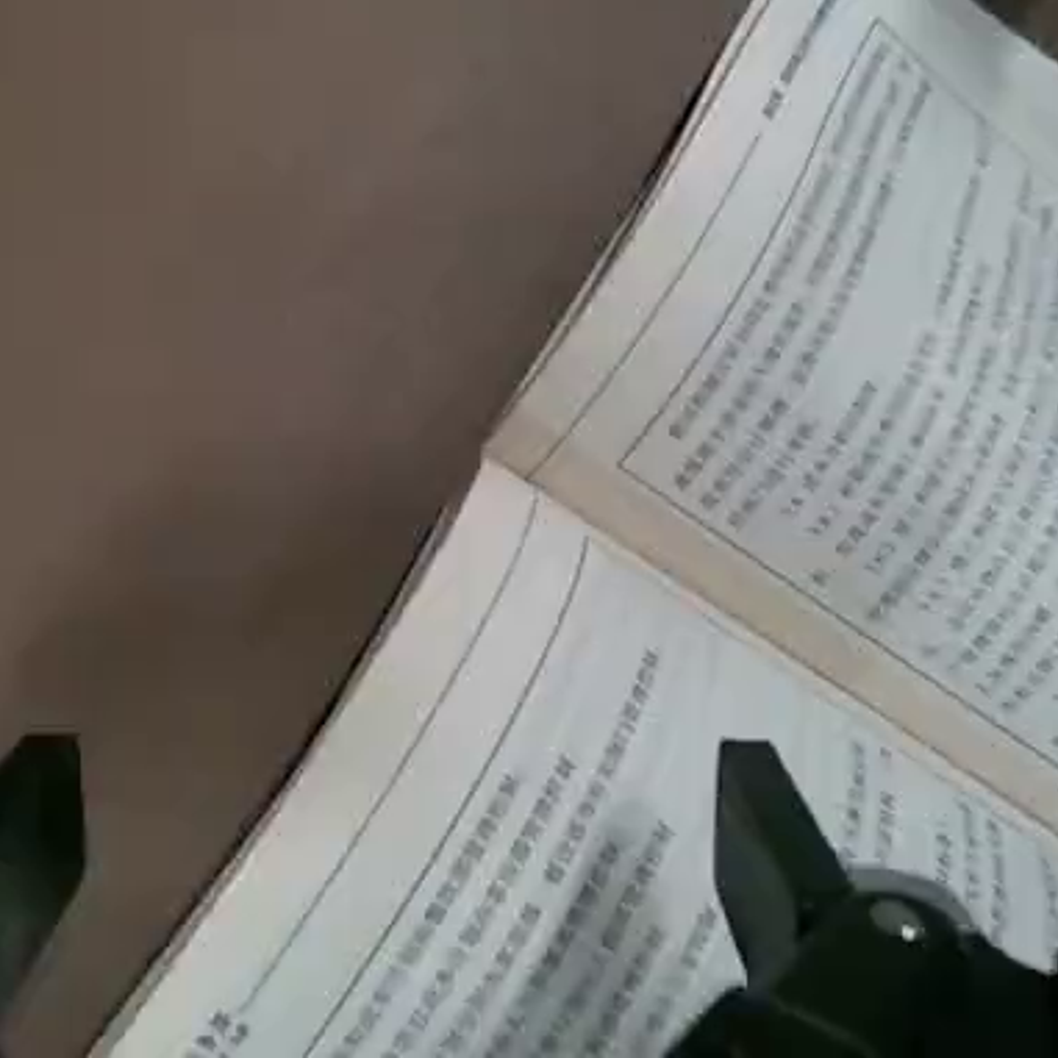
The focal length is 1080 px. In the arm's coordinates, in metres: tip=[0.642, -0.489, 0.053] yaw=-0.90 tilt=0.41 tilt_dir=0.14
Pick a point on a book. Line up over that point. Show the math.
Book: at (892, 473)
Spot straight below the gripper: (394, 748)
Error right in the image: about 0.097 m
Error up in the image: about 0.048 m
Image right, in the arm's axes = (cos(yaw), sin(yaw)) = (cos(-0.90), sin(-0.90)) = (0.622, -0.783)
Image up, in the arm's axes = (-sin(yaw), cos(yaw)) = (0.783, 0.622)
Move = error right * image right + error up * image up = 0.097 * (0.622, -0.783) + 0.048 * (0.783, 0.622) = (0.098, -0.046) m
New position = tip + move = (0.642, -0.489) + (0.098, -0.046) = (0.740, -0.535) m
Distance to move = sqrt(0.098^2 + (-0.046)^2) = 0.108 m
Lined up before moving (within 0.02 m)? 0.108 >= 0.02, so no
